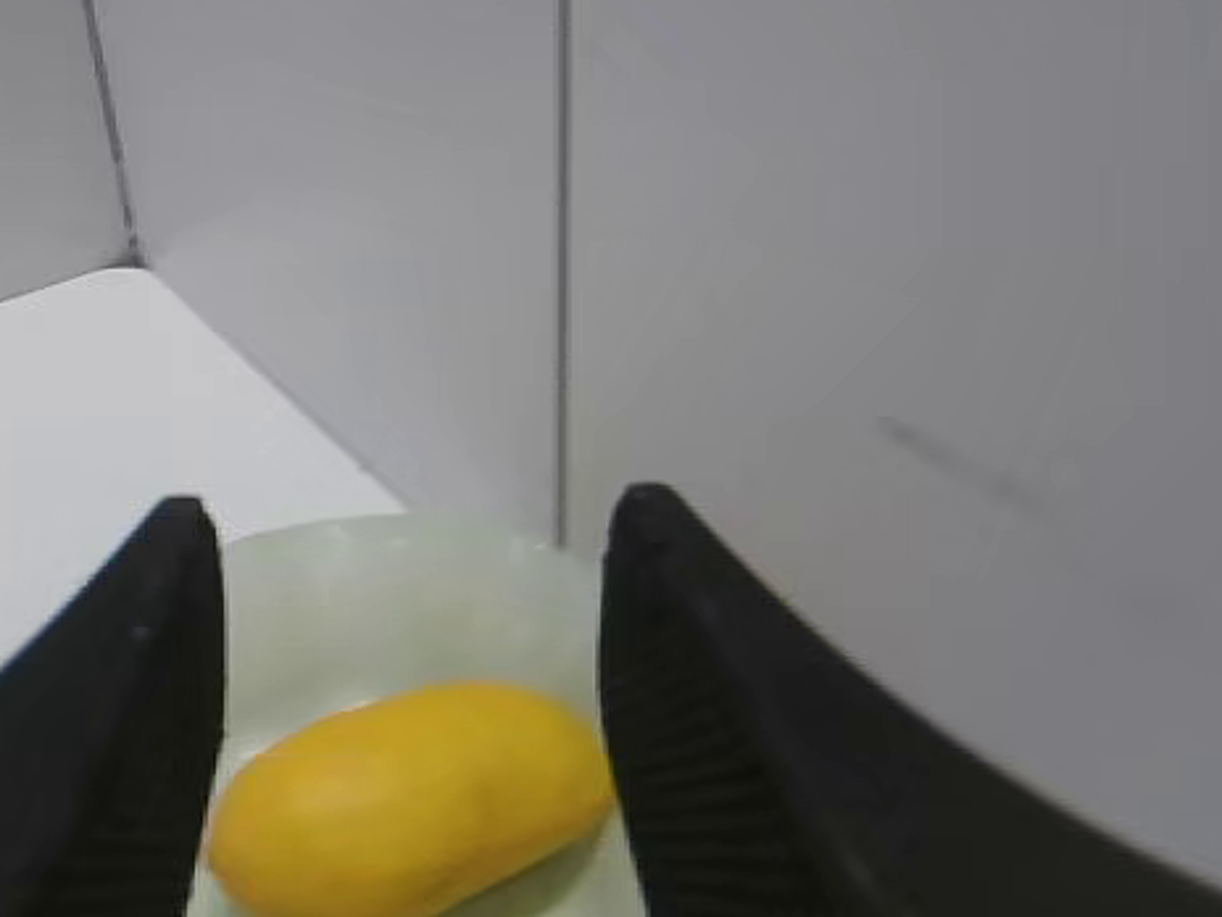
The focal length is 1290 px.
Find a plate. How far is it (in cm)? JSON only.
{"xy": [375, 596], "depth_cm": 46.6}
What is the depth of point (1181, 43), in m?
0.218
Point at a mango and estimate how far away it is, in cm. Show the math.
Pixel: (404, 810)
Opposite edges: (232, 898), (575, 713)
Span in the image = √((575 − 232)² + (898 − 713)²) = 390 px
Actual span ≈ 11.4 cm
Depth = focal length × actual span ÷ span in the image = 1290 × 11.4 ÷ 390 = 37.7 cm
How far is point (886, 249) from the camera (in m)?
0.287
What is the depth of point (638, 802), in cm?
10.8
